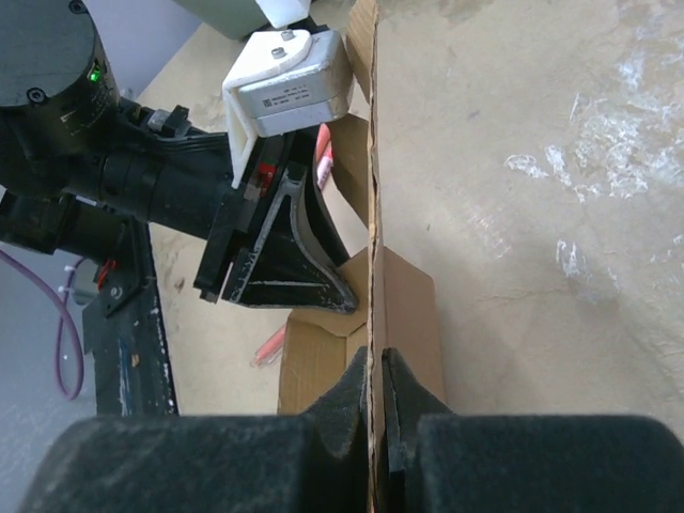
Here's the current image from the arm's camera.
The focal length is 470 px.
Looking at the point at <183, 257> and the point at <230, 57>, the camera sits closer to the point at <183, 257>.
Between the point at <208, 281> and the point at <100, 134>, the greater distance from the camera belongs to the point at <208, 281>.
Seen from the camera, the point at <242, 145> lies at a depth of 207mm.
The photo places the point at <252, 88> at a depth of 185mm.
From the lens, the point at <495, 276> is about 298mm away.
